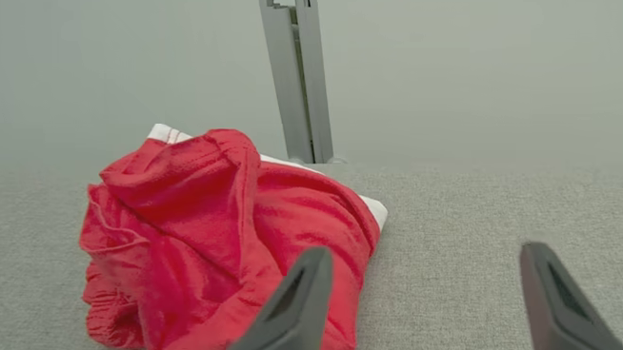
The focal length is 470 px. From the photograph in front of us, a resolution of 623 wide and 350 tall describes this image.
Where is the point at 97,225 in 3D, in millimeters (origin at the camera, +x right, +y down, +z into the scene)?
(-108, 27, 265)

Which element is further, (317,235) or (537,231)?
(537,231)

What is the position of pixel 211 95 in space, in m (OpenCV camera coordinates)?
(-0.150, -0.120, 0.788)

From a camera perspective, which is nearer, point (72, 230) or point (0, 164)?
point (72, 230)

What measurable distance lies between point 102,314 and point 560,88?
0.65m

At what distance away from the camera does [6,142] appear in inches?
35.98

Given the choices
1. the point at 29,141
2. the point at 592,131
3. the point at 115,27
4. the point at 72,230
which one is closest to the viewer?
the point at 72,230

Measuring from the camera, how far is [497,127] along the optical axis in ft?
2.31

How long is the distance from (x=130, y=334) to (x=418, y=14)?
564 mm

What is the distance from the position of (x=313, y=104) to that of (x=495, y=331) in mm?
567

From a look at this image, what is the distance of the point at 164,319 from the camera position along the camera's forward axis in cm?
23.6

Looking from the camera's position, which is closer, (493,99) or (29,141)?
(493,99)

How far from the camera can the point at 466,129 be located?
71.9cm

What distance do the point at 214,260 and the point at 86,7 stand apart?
2.118ft

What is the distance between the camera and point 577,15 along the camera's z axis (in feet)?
1.99

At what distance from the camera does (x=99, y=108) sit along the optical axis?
843 millimetres

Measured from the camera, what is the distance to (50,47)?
812mm

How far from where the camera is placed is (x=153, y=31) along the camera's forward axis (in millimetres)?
761

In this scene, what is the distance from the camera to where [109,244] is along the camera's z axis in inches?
10.00

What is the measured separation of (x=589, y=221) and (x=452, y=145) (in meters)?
0.42

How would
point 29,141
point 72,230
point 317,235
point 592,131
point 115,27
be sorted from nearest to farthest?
point 317,235 → point 72,230 → point 592,131 → point 115,27 → point 29,141

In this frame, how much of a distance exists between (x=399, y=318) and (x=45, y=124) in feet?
2.63

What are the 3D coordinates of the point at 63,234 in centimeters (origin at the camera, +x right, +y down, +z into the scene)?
(-17.9, 4.5, 38.1)
